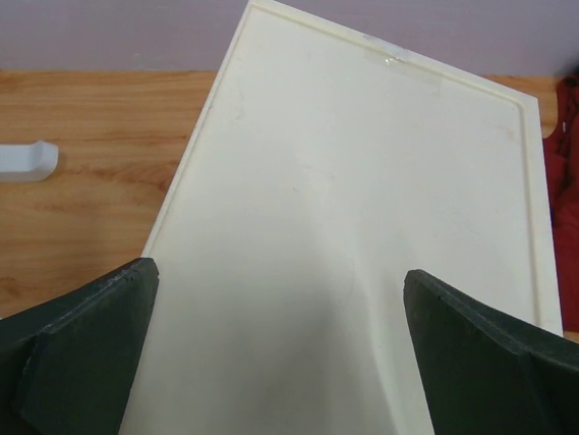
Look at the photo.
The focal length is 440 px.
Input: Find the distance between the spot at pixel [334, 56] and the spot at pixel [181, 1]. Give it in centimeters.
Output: About 28.1 centimeters, straight-line.
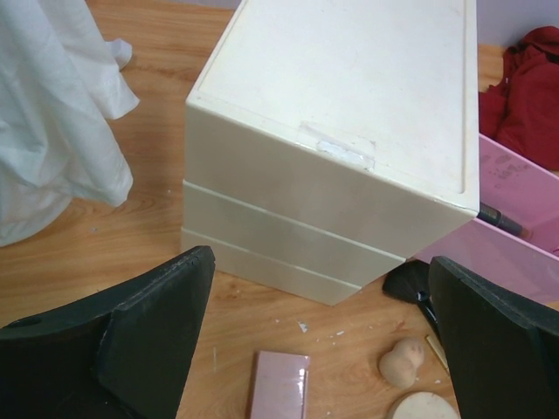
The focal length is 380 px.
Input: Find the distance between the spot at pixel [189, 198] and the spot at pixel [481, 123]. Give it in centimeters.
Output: About 53.5 centimeters, straight-line.
